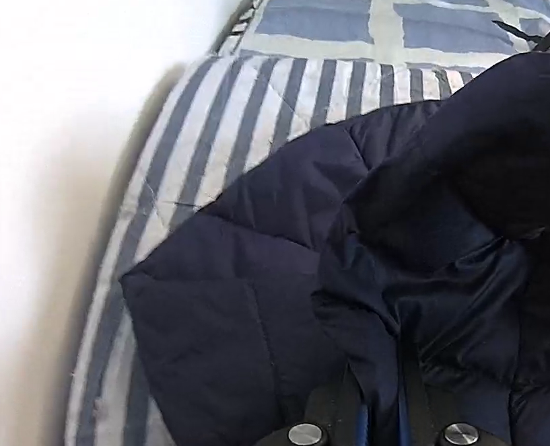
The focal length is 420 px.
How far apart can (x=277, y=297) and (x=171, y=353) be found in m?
0.05

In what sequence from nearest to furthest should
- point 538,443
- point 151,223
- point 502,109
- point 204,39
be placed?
1. point 502,109
2. point 538,443
3. point 151,223
4. point 204,39

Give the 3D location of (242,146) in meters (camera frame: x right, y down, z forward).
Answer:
(-0.020, -0.044, 0.241)

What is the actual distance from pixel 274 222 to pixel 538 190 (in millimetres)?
115

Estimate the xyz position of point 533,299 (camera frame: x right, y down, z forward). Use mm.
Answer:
(88, 26, 122)

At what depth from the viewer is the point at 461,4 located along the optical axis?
0.42 metres

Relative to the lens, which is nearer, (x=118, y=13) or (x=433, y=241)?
(x=433, y=241)

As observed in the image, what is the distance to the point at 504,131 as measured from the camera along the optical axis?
8.8cm

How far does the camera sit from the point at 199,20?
1.120 ft

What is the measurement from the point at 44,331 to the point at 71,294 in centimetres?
2.8

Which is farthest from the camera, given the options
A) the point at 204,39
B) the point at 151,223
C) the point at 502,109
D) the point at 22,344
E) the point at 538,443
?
the point at 204,39

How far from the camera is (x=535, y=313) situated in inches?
4.77

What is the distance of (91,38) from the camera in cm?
19.5

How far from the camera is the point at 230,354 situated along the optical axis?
0.14 metres

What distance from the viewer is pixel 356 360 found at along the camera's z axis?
3.81 inches

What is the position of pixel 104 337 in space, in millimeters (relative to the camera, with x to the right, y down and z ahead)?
(-79, 48, 171)

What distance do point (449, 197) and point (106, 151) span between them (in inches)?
7.84

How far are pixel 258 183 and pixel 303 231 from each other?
3.6 cm

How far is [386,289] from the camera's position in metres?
0.11

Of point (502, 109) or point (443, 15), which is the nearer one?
point (502, 109)

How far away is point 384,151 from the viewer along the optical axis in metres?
0.21

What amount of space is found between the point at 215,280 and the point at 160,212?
0.207ft

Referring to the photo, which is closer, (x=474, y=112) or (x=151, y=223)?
(x=474, y=112)
